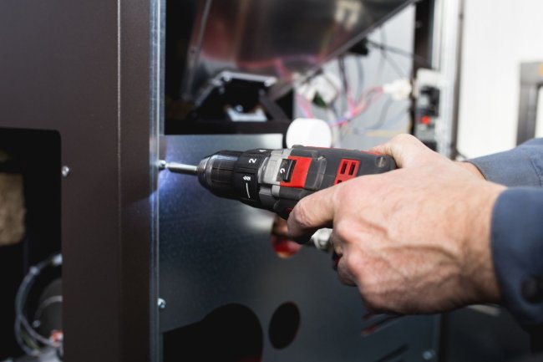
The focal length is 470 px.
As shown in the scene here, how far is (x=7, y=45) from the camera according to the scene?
529mm

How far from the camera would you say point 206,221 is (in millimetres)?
557

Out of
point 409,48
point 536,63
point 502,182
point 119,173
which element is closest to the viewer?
point 119,173

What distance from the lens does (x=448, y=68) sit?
111cm

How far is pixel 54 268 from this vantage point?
889mm

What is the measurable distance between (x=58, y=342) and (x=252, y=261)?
0.40 m

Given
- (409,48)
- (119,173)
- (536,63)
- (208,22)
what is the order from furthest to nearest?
(409,48) → (536,63) → (208,22) → (119,173)

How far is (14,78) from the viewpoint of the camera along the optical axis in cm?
53

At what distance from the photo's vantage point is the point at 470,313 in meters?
1.11

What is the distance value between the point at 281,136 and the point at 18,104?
321mm

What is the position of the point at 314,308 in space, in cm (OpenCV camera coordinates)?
(6, 19, 71)

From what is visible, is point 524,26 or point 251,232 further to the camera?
point 524,26

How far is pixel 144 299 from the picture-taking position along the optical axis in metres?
0.47

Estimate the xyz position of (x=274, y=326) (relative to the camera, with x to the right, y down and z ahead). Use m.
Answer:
(0.00, 0.22, 0.69)

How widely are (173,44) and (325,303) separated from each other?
51 cm

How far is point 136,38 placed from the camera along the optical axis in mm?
440

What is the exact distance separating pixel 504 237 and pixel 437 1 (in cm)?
94

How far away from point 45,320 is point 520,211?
2.66 feet

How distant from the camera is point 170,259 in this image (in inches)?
20.1

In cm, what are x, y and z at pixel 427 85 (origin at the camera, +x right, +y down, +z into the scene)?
(35, -22, 106)

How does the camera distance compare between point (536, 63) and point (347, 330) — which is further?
point (536, 63)

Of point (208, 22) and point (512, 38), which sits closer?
point (208, 22)

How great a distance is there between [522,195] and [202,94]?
2.42ft
